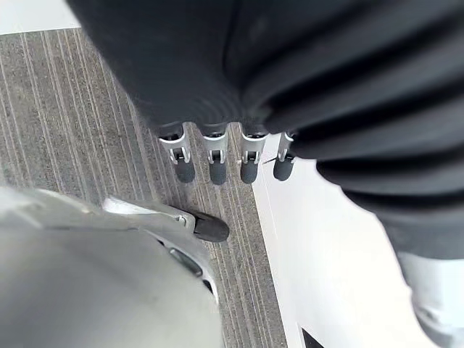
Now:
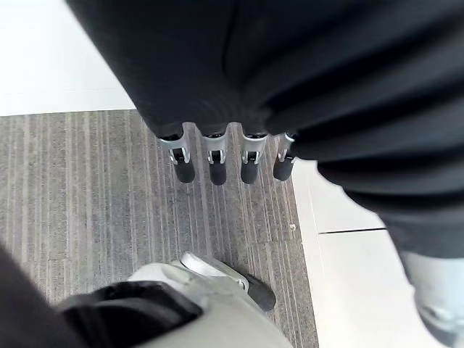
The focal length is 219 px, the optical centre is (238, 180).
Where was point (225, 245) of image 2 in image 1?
[172, 189]
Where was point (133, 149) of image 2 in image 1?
[38, 85]
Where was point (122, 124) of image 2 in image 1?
[19, 53]
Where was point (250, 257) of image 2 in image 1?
[199, 197]
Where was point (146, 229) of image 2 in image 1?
[75, 179]
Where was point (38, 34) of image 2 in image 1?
out of view
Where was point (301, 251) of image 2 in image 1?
[250, 186]
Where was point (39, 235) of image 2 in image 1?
out of view
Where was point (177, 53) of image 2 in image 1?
on the gripper
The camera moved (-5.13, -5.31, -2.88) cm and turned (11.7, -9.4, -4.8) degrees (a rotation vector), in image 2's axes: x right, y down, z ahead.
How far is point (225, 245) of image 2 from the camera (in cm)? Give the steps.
In image 1: (172, 189)
Lens distortion: small
Corrected for the turn = (172, 189) rotated by (-11.7, 9.4, 4.8) degrees = (206, 230)
Disparity in x = 206 - 225 = -19 px
Pixels from centre = 206 - 238 = -32 px
Depth = (focal length * move right - pixels from centre * move ahead) / disparity = (219 * (-5.13) - (-32) * (-2.88)) / (-19) = (-1123.47 - 92.16) / (-19) = -1215.63 / (-19) = 64.0 cm
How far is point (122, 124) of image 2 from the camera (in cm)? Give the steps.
In image 1: (19, 53)
Lens distortion: too large to triangulate
Estimated depth ~ 67.3 cm
